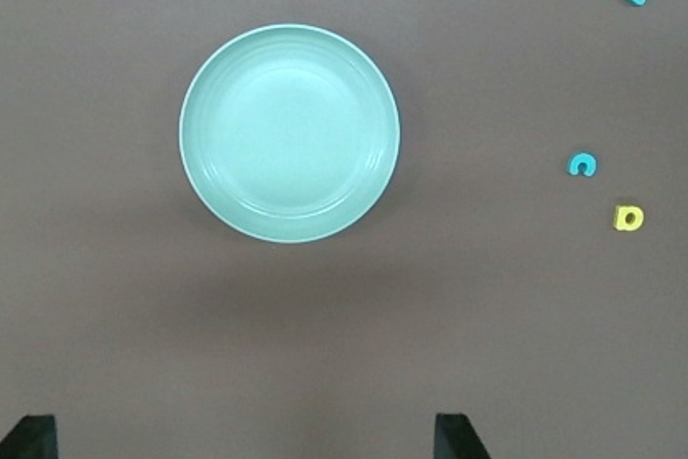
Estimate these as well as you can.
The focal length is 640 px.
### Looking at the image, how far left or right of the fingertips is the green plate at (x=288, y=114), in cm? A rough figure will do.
right by 1

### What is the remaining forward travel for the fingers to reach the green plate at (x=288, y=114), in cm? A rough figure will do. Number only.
43

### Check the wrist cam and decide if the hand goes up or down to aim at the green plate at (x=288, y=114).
up

